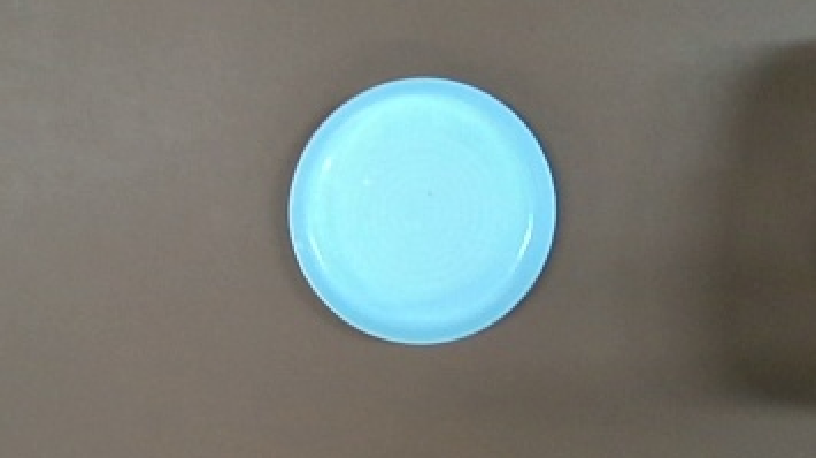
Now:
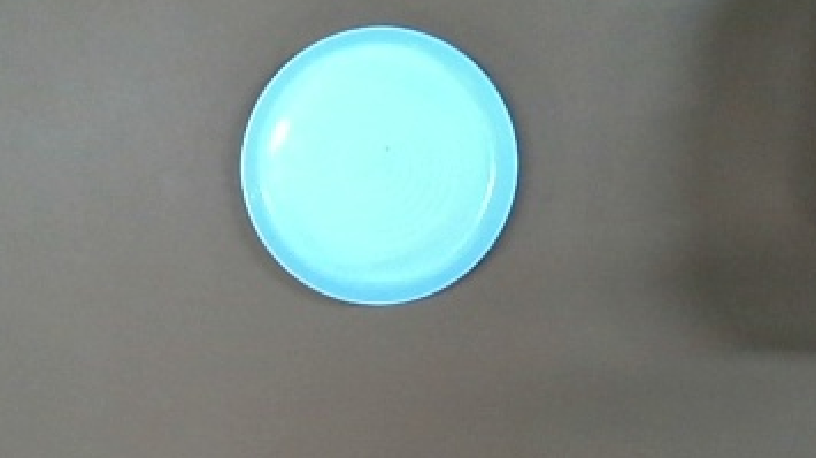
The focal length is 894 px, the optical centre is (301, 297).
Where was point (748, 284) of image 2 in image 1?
[769, 340]
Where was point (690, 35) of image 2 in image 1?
[726, 100]
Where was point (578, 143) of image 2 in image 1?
[613, 198]
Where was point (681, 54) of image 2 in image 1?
[716, 117]
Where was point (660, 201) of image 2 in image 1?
[689, 256]
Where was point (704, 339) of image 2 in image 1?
[725, 390]
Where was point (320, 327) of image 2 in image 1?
[356, 361]
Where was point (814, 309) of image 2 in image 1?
out of view
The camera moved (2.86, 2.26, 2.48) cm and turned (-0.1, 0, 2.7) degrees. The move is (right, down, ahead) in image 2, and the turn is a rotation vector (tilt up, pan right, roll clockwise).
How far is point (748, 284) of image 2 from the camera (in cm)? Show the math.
Same point in image 1: (769, 340)
Lens distortion: small
Without the rotation = (769, 340) rotated by (0.1, 0, -2.7) degrees = (770, 316)
Disparity in y = 316 - 284 = 32 px
Pixels from centre = 316 - 297 = 19 px
Depth = (focal length * move down - pixels from centre * move ahead) / disparity = (894 * 2.26 - 19 * 2.48) / 32 = (2020.44 - 47.12) / 32 = 1973.32 / 32 = 61.7 cm
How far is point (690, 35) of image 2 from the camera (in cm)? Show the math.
Same point in image 1: (726, 100)
Lens distortion: small
Without the rotation = (726, 100) rotated by (0.1, 0, -2.7) degrees = (716, 79)
Disparity in y = 79 - 35 = 44 px
Pixels from centre = 79 - 297 = -218 px
Depth = (focal length * move down - pixels from centre * move ahead) / disparity = (894 * 2.26 - (-218) * 2.48) / 44 = (2020.44 - (-540.64)) / 44 = 2561.08 / 44 = 58.2 cm
